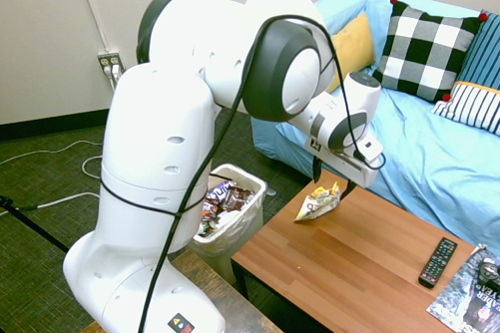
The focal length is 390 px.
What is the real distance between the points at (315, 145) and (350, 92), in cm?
22.1
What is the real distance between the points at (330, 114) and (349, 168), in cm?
21.2
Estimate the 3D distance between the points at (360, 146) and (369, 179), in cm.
8.6
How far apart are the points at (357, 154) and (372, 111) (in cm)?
10.2
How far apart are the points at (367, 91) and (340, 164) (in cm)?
21.8
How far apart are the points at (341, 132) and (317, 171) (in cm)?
28.2
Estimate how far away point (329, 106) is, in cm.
75.5
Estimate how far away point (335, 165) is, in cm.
95.1
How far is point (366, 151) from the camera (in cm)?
86.4
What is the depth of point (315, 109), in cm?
76.0
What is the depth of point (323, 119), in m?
0.751
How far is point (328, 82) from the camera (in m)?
0.570
